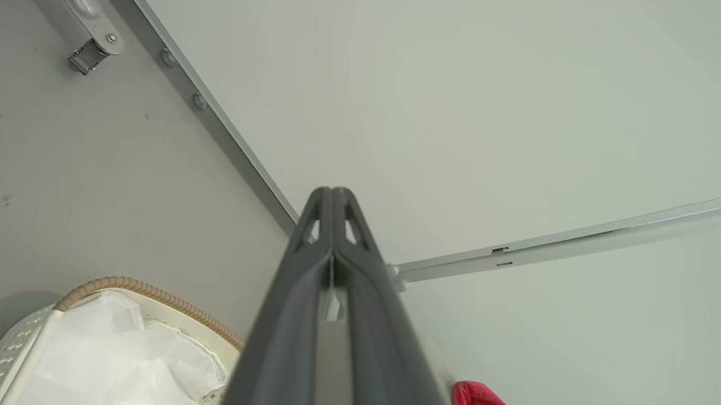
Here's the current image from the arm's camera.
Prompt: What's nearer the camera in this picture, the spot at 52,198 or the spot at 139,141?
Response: spot at 52,198

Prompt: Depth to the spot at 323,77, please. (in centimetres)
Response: 66.5

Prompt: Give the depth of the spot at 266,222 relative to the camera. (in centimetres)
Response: 90.7

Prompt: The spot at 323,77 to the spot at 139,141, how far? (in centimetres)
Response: 36.2

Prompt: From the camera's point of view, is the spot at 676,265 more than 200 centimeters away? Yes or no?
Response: no

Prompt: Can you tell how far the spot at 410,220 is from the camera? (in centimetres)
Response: 86.6

